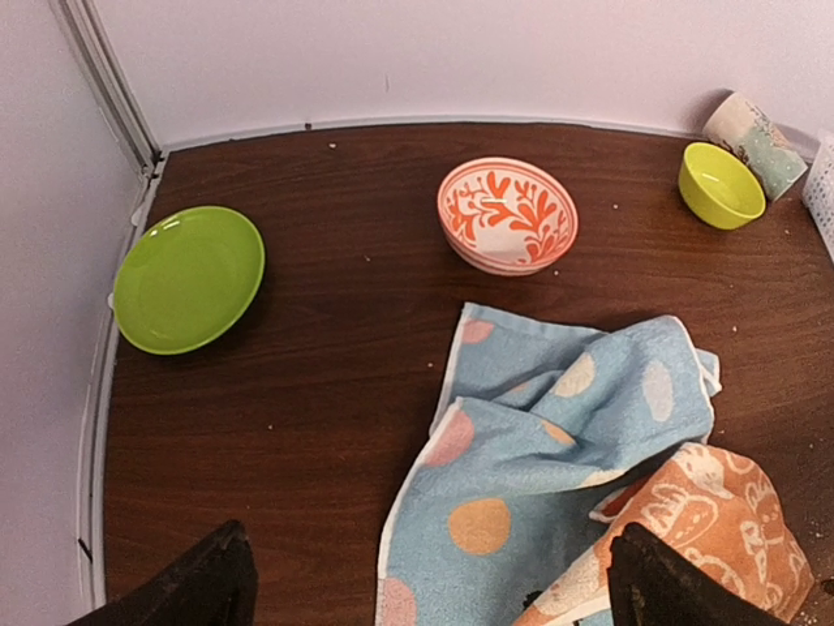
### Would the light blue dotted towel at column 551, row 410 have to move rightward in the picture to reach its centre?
No.

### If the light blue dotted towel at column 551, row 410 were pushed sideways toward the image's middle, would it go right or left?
Left.

